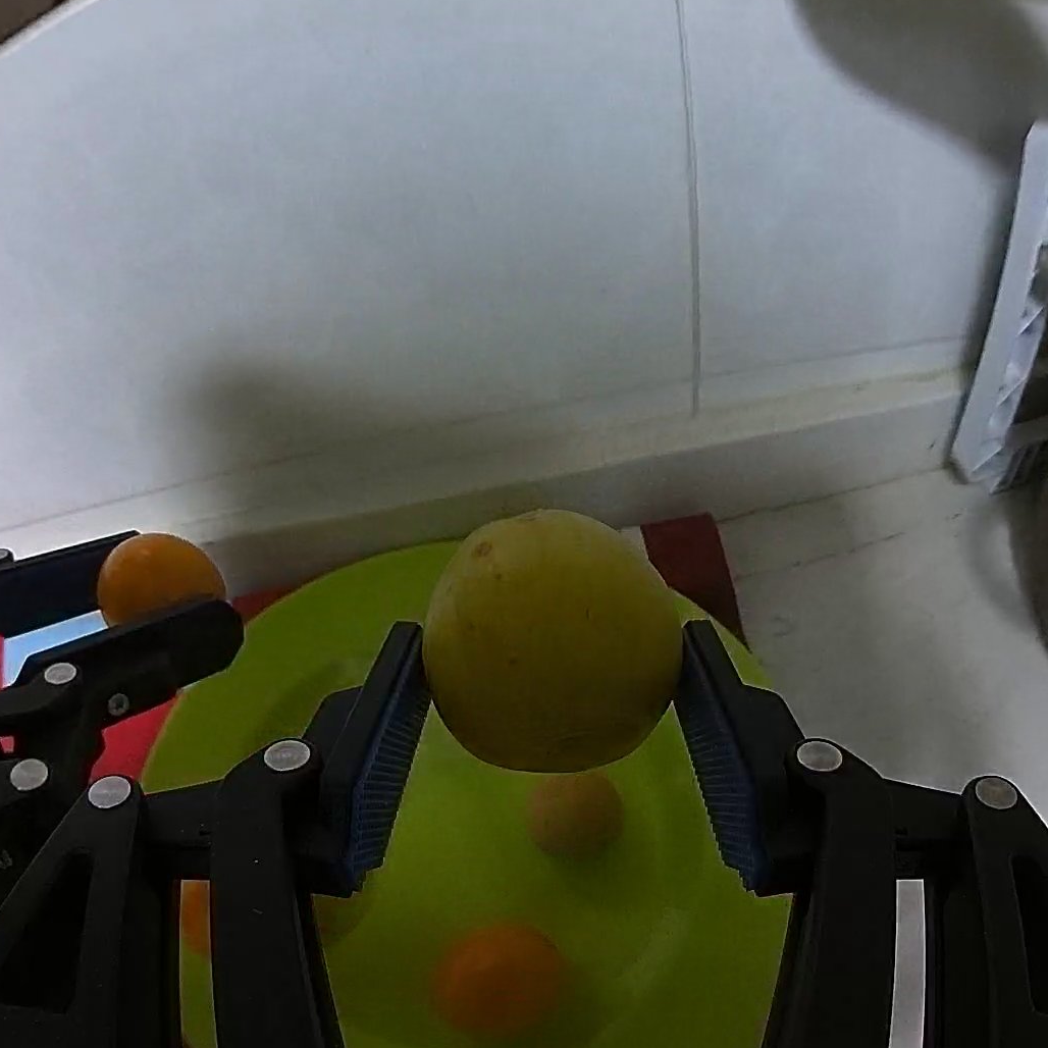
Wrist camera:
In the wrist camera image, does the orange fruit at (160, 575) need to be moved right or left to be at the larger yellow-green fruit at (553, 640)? right
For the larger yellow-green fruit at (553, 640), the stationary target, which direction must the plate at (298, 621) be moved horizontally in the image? right
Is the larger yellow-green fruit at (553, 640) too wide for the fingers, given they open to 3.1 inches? no
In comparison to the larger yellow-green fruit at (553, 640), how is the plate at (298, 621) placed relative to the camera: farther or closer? farther
